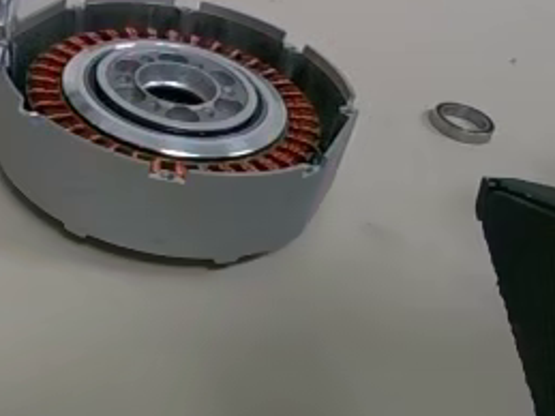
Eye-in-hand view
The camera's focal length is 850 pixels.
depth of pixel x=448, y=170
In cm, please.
The depth is 26.4cm.
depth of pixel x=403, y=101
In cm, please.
The depth is 29.2cm.
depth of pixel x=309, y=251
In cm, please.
The depth is 21.5cm.
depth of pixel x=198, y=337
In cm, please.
The depth is 18.1cm.
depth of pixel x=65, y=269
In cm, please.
The depth is 18.6cm.
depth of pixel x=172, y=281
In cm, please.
The depth is 19.3cm.
